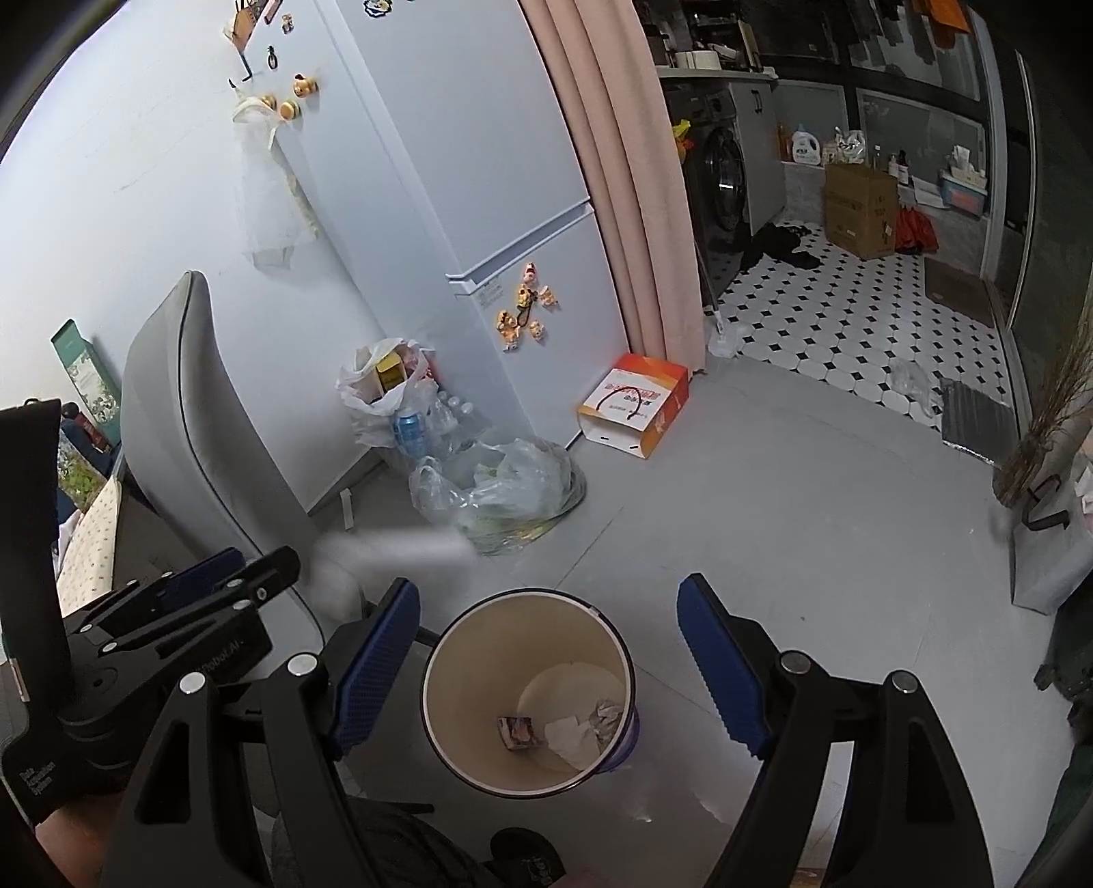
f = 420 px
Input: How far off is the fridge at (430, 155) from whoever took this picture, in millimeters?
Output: 558 mm
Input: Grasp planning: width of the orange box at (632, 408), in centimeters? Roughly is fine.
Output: 22 cm
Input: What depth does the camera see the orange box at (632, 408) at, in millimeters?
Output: 1045 mm
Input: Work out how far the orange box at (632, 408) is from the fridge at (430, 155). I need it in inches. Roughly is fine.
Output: 30 in
